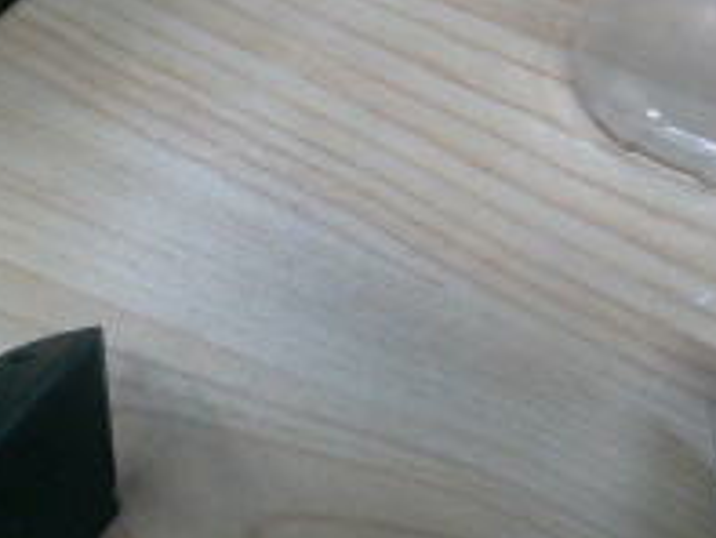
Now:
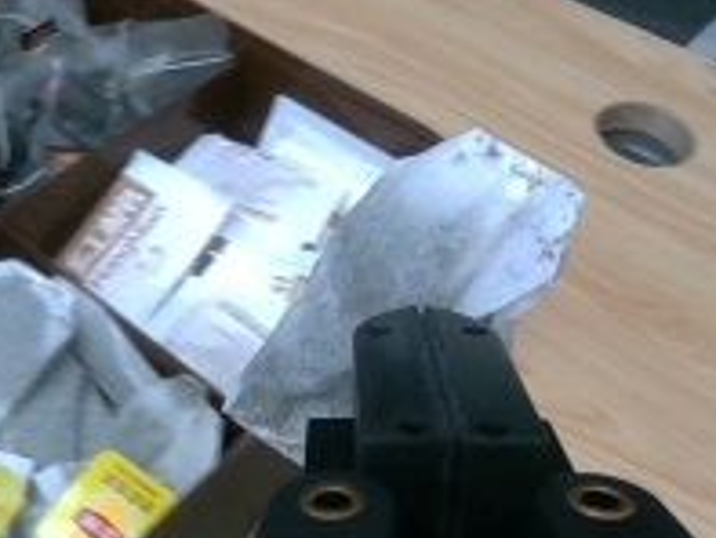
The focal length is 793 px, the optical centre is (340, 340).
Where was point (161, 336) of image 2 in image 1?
out of view
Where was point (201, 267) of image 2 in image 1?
out of view
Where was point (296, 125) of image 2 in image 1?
out of view
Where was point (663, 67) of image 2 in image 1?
out of view
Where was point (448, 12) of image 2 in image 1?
out of view
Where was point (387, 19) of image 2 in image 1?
out of view
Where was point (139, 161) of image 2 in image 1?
out of view
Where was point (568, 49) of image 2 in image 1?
out of view
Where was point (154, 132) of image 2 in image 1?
out of view
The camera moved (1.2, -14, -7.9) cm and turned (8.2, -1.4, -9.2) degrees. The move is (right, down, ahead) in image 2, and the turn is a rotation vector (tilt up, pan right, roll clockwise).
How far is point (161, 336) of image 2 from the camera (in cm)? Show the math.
Same point in image 1: out of view, so can't triangulate
Estimated depth ≈ 26.7 cm
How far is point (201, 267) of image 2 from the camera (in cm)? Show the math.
Same point in image 1: out of view, so can't triangulate
Estimated depth ≈ 27.9 cm
